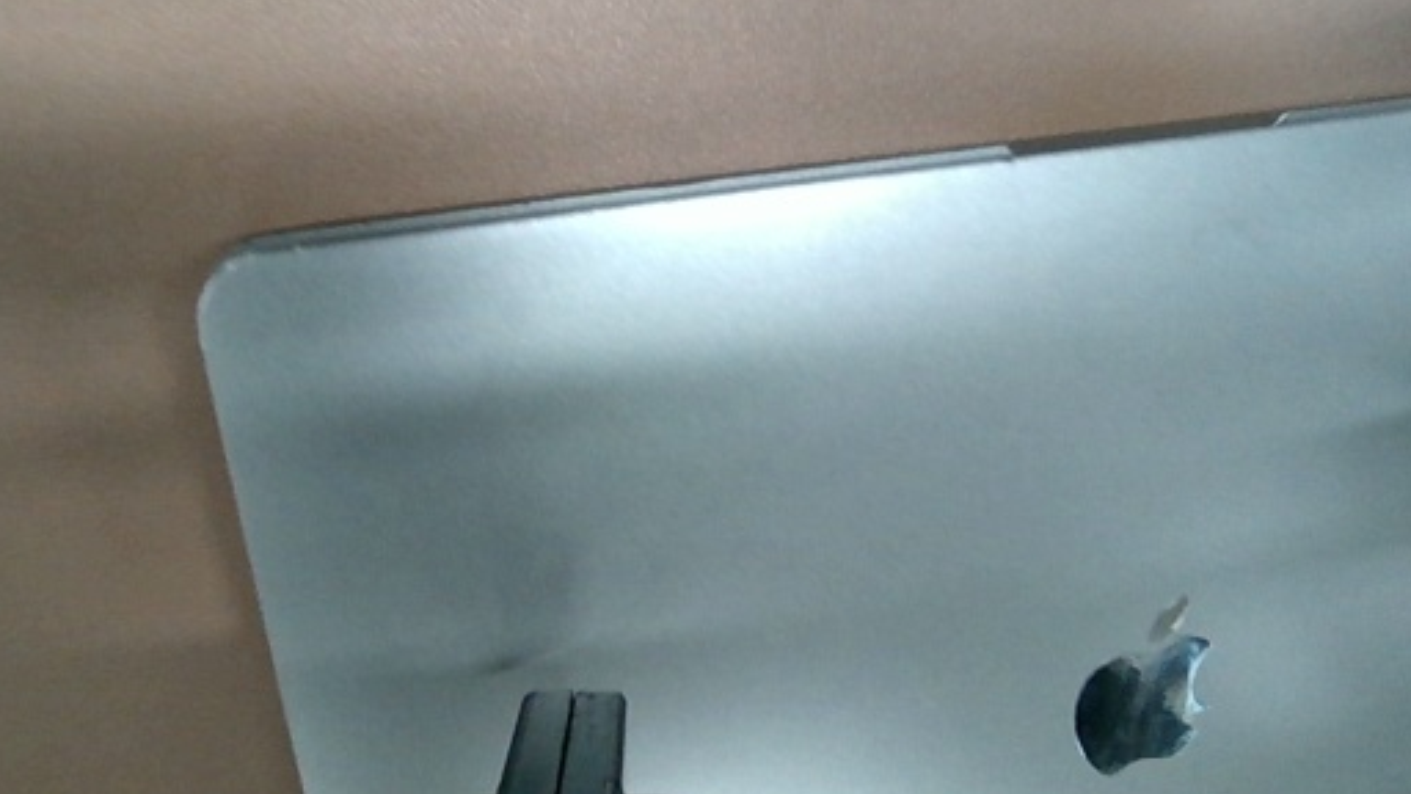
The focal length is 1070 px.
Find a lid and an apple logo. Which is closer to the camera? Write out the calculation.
Lid: at (855, 425), depth: about 18.2 cm
Apple logo: at (1139, 693), depth: about 21.7 cm
Compare the depths: 18.2 < 21.7
Answer: lid
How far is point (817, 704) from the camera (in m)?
0.198
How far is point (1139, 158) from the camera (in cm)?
18.0
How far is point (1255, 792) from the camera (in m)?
0.234
